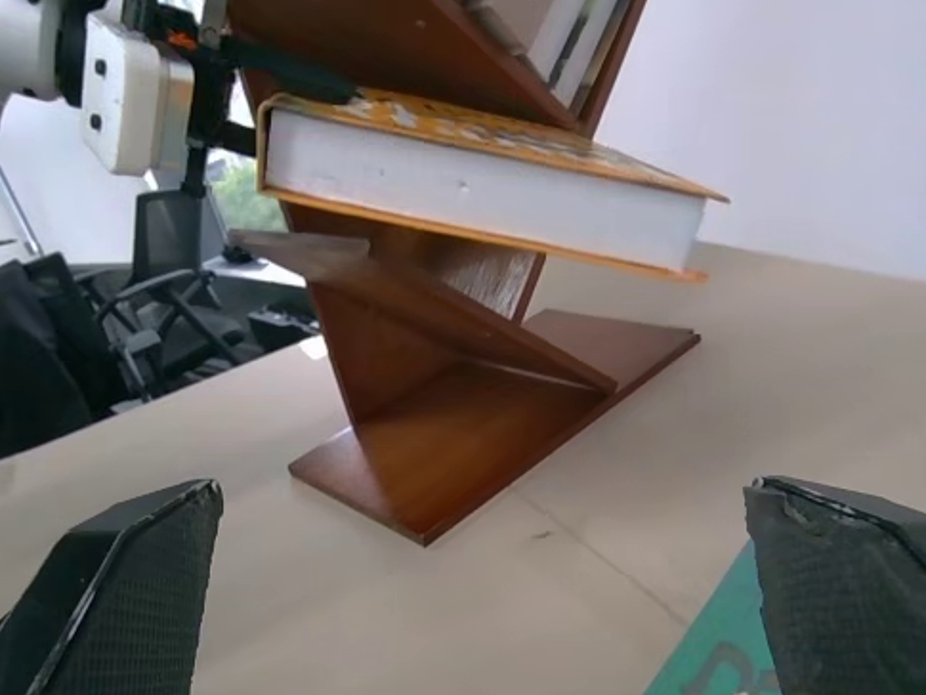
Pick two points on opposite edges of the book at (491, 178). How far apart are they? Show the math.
Real size ≈ 19.7 cm
Edges: (259, 131), (698, 221)
Apparent size = √((698 - 259)² + (221 - 131)²) = 448 px
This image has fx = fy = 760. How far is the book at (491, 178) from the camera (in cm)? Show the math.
Depth = focal length × real size / apparent size = 760 × 19.7 / 448 = 33.4 cm
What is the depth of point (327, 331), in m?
0.57
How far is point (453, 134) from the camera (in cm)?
32.7
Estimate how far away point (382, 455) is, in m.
0.54
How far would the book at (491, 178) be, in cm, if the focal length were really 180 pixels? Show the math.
Depth = focal length × real size / apparent size = 180 × 19.7 / 448 = 7.9 cm
